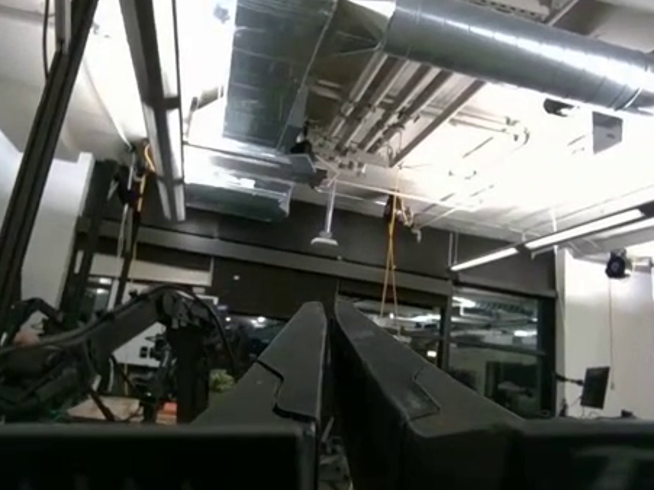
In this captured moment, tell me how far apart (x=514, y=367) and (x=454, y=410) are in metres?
5.784

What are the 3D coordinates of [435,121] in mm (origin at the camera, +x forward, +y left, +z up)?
(3765, -840, 966)

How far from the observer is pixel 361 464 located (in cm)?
8.2

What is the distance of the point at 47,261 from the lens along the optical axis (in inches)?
161.37

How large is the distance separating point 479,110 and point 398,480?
3828 millimetres

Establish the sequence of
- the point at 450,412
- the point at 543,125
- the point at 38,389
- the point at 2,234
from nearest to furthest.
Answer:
the point at 450,412, the point at 38,389, the point at 2,234, the point at 543,125

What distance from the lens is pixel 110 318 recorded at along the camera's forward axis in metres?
0.555

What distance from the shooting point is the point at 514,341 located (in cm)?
539.4

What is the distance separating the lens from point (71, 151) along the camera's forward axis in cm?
443.4

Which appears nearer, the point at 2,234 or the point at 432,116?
the point at 2,234

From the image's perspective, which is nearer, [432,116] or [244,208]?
[432,116]

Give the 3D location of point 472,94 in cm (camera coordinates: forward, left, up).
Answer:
(339.3, -100.8, 105.0)

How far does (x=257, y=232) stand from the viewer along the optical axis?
17.247 ft

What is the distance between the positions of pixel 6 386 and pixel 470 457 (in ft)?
1.742

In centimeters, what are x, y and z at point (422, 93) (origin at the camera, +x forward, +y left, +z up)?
(347.1, -68.2, 109.0)

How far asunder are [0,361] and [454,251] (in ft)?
17.852

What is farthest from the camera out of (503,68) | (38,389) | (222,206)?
(222,206)

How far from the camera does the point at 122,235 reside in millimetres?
4726

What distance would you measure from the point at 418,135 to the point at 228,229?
2.315m

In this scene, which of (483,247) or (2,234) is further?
(483,247)

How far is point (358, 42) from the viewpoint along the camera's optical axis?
271.3 centimetres

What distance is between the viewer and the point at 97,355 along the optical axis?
52.6cm

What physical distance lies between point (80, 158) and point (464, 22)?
375.5 cm
